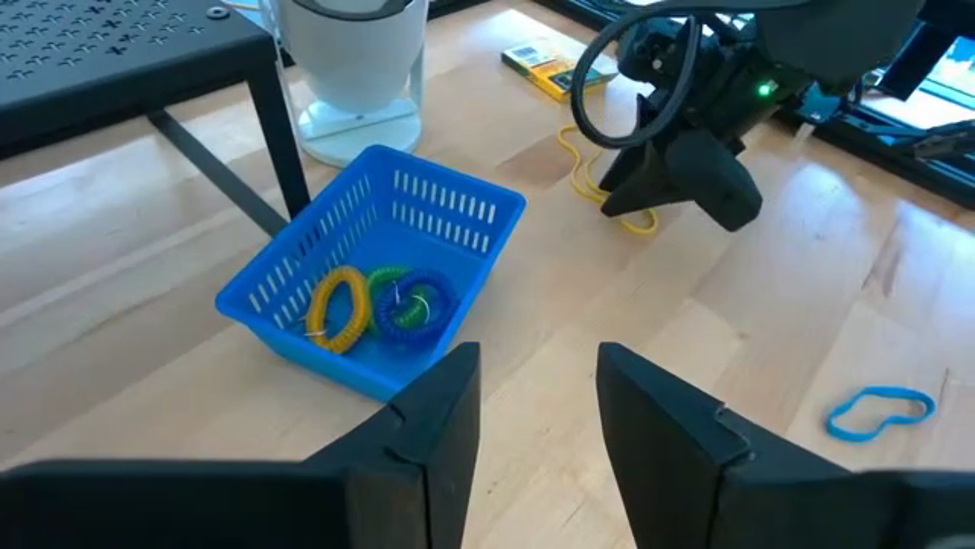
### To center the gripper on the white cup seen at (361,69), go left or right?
Left.

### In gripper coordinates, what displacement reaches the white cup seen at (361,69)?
0.101 m to the left / 0.076 m up / 0.273 m forward.

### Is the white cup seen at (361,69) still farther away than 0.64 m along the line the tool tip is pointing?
No.

